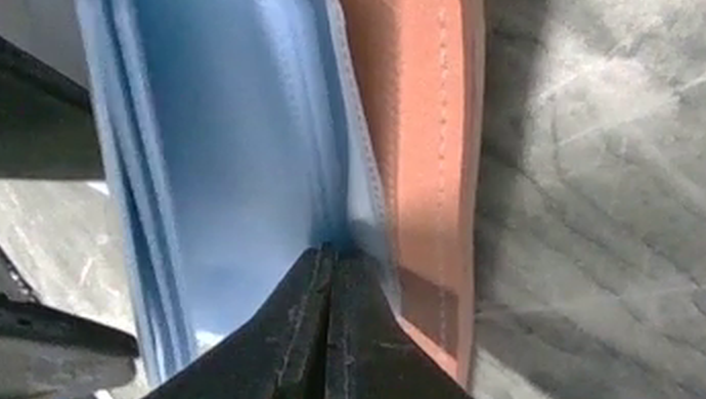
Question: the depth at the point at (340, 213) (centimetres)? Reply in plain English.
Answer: The point at (340, 213) lies at roughly 13.5 centimetres from the camera.

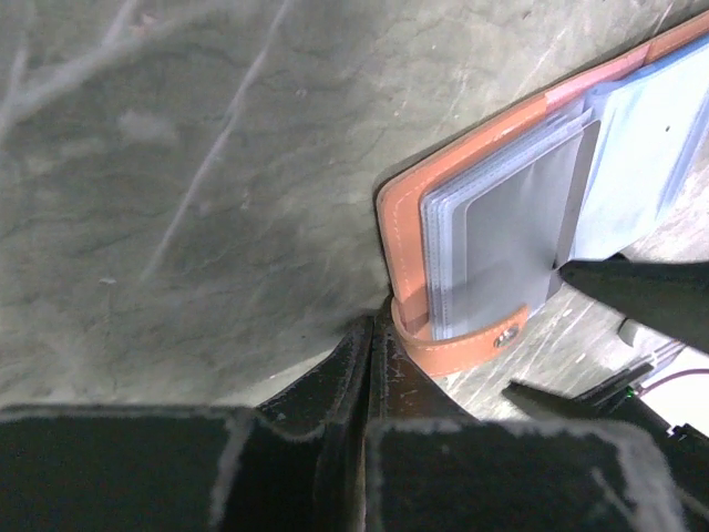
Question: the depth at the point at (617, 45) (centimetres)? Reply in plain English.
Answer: The point at (617, 45) lies at roughly 13.7 centimetres from the camera.

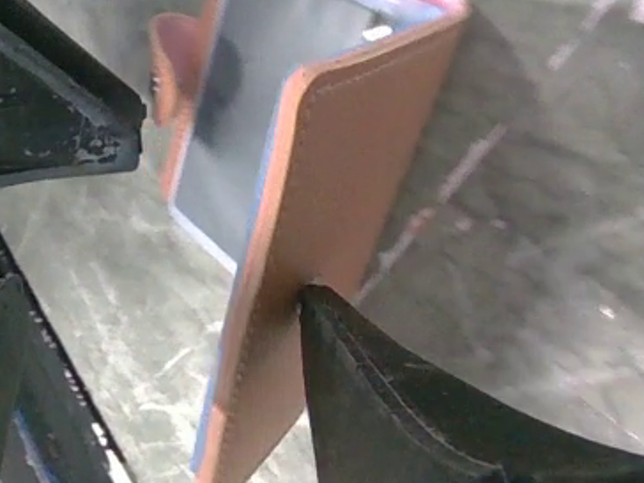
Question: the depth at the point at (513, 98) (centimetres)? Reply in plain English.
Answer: The point at (513, 98) lies at roughly 17.6 centimetres from the camera.

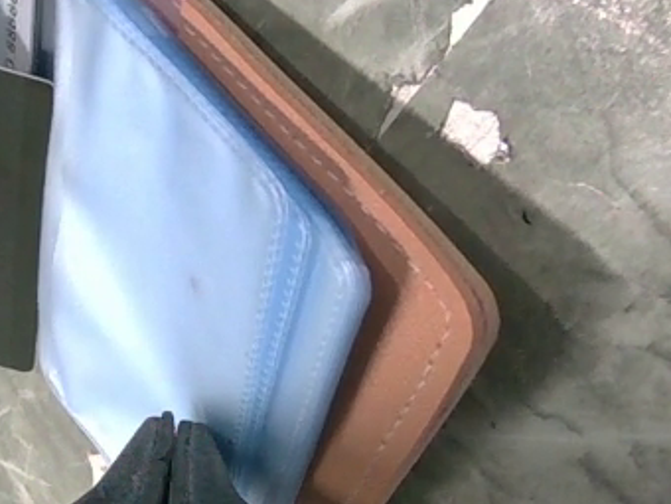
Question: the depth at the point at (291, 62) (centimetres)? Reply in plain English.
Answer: The point at (291, 62) lies at roughly 11.2 centimetres from the camera.

